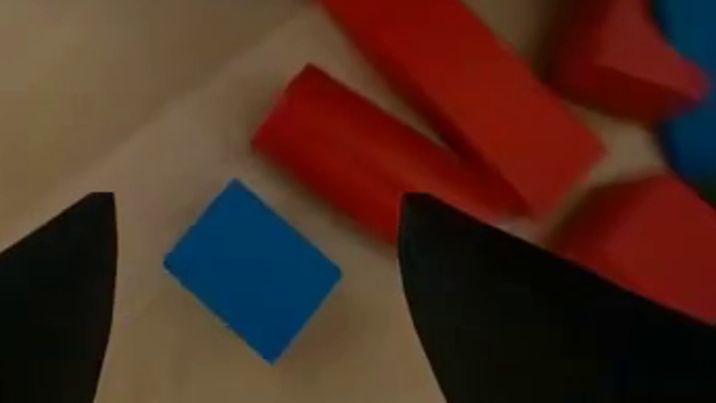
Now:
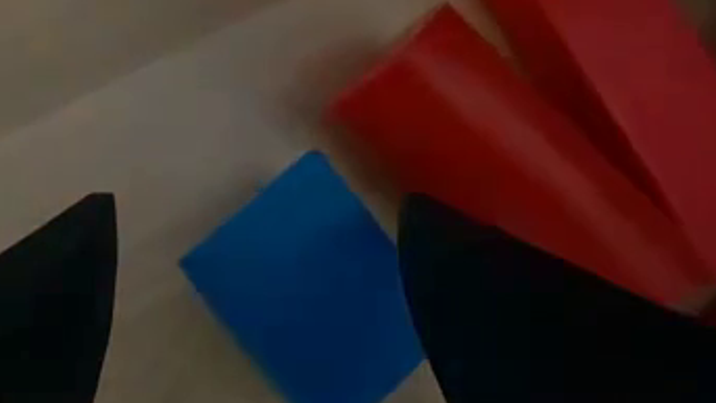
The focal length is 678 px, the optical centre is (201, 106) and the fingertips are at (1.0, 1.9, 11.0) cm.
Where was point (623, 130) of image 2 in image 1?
[458, 126]
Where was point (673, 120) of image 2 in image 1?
[494, 113]
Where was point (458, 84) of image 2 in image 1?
[324, 116]
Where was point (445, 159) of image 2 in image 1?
[329, 166]
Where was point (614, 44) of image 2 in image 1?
[443, 69]
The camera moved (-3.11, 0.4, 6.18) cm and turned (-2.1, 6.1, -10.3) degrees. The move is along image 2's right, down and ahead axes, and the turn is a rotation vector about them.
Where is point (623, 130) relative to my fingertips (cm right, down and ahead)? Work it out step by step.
Match in image 1: (458, 126)
Lens distortion: small
Without the rotation = (458, 126) rotated by (2.1, -6.1, 10.3) degrees = (373, 139)
Disparity in x = 373 - 623 = -250 px
Pixels from centre = 373 - 201 = 172 px
Depth = (focal length × move right - pixels from centre × move ahead) / disparity = (678 × (-3.11) - 172 × 6.18) / (-250) = (-2108.58 - 1062.96) / (-250) = -3171.54 / (-250) = 12.7 cm
Right of the camera = (x - centre x) × depth / focal length = (623 - 201) × 12.7 / 678 = 7.9 cm
Down from the camera = (y - centre y) × depth / focal length = (130 - 106) × 12.7 / 678 = 0.4 cm
Offset = (right, down, depth) - fingertips = (7.9, 0.4, 12.7) - (1.0, 1.9, 11.0) = (6.9, -1.5, 1.7) cm
Between the fingers? no
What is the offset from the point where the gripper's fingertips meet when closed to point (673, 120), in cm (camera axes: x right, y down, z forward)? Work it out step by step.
Match in image 1: (494, 113)
Lens distortion: small
Without the rotation = (494, 113) rotated by (2.1, -6.1, 10.3) degrees = (408, 132)
Disparity in x = 408 - 673 = -265 px
Pixels from centre = 408 - 201 = 207 px
Depth = (focal length × move right - pixels from centre × move ahead) / disparity = (678 × (-3.11) - 207 × 6.18) / (-265) = (-2108.58 - 1279.26) / (-265) = -3387.84 / (-265) = 12.8 cm
Right of the camera = (x - centre x) × depth / focal length = (673 - 201) × 12.8 / 678 = 8.9 cm
Down from the camera = (y - centre y) × depth / focal length = (120 - 106) × 12.8 / 678 = 0.3 cm
Offset = (right, down, depth) - fingertips = (8.9, 0.3, 12.8) - (1.0, 1.9, 11.0) = (7.9, -1.6, 1.8) cm
Between the fingers? no
